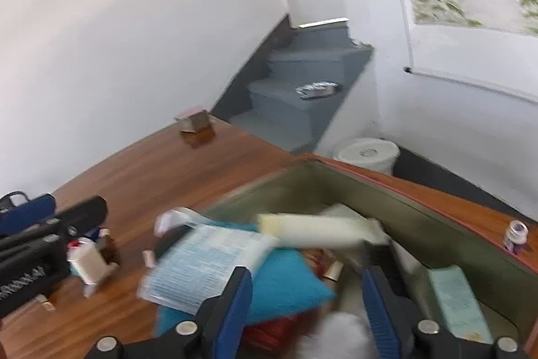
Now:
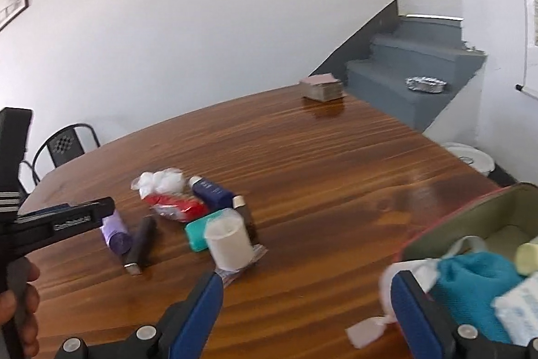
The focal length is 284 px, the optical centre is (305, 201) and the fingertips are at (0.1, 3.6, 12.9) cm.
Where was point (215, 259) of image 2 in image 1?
[82, 277]
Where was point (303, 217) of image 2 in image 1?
[148, 235]
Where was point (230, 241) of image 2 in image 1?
[85, 261]
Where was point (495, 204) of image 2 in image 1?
[280, 186]
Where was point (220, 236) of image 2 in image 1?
[77, 258]
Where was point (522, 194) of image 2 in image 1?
[306, 170]
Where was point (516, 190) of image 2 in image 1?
[299, 168]
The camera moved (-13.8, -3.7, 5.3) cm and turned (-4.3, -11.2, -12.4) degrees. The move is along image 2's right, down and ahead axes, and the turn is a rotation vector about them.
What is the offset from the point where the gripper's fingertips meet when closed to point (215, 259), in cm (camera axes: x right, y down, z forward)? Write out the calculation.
Match in image 1: (82, 277)
Lens distortion: too large to triangulate
Depth by eye ≈ 24.3 cm
Right of the camera ≈ -8.2 cm
Down from the camera ≈ 5.3 cm
From the fingertips = (right, down, depth) - fingertips = (-8.2, 5.3, 24.3) - (0.1, 3.6, 12.9) = (-8.3, 1.7, 11.4) cm
Would closing now pinch that exact spot? no
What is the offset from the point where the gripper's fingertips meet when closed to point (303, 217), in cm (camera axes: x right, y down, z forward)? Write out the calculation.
Match in image 1: (148, 235)
Lens distortion: too large to triangulate
Depth by eye ≈ 30.5 cm
Right of the camera = (x - centre x) × depth / focal length = (303 - 305) × 30.5 / 284 = -0.2 cm
Down from the camera = (y - centre y) × depth / focal length = (217 - 201) × 30.5 / 284 = 1.7 cm
From the fingertips = (right, down, depth) - fingertips = (-0.2, 1.7, 30.5) - (0.1, 3.6, 12.9) = (-0.3, -1.9, 17.6) cm
Would closing now pinch that exact spot? no
